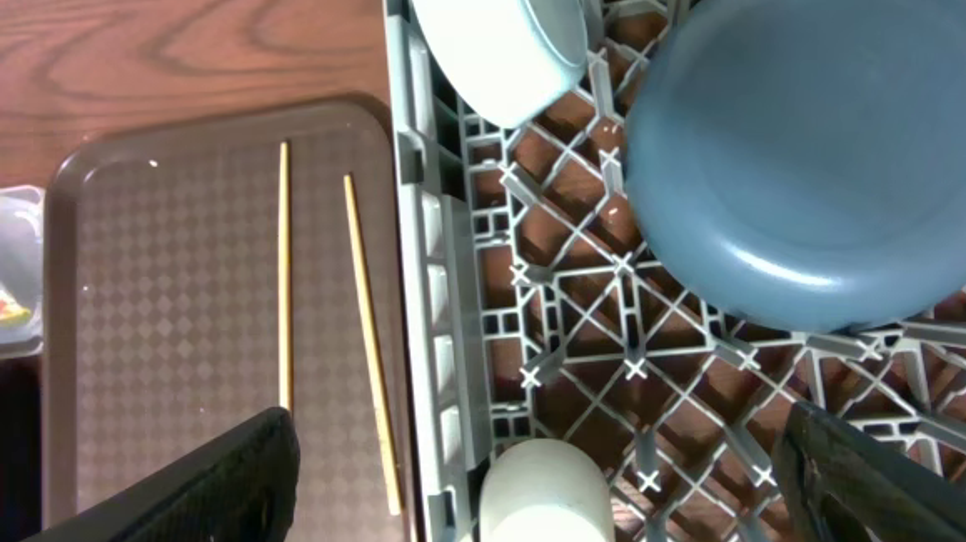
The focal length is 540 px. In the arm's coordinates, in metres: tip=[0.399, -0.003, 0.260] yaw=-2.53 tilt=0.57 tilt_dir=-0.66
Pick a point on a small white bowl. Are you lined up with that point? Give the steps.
Small white bowl: at (498, 9)
Spot straight below the gripper: (605, 354)
Offset right in the image ≈ -0.042 m
Offset up in the image ≈ 0.165 m
Image right, in the arm's axes = (cos(yaw), sin(yaw)) = (cos(-2.53), sin(-2.53)) = (-0.819, -0.574)
Image up, in the arm's axes = (-sin(yaw), cos(yaw)) = (0.574, -0.819)
Move = offset right * image right + offset up * image up = -0.042 * (-0.819, -0.574) + 0.165 * (0.574, -0.819) = (0.129, -0.111) m
New position = tip + move = (0.399, -0.003) + (0.129, -0.111) = (0.528, -0.114) m
Length of the move = sqrt(0.129^2 + (-0.111)^2) = 0.170 m
Lined up (within 0.02 m)? 0.170 >= 0.02, so no
